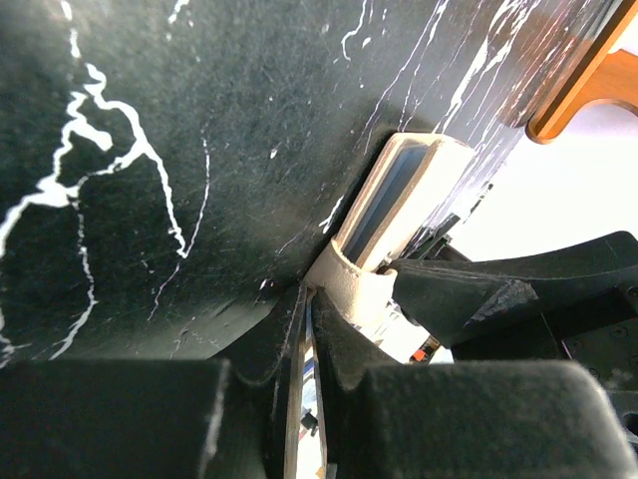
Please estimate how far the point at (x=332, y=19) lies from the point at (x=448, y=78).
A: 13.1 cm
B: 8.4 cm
B

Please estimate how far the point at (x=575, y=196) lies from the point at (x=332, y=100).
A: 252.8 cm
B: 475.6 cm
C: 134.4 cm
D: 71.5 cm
D

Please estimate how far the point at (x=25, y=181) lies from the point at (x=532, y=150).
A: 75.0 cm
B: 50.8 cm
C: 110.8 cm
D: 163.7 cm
A

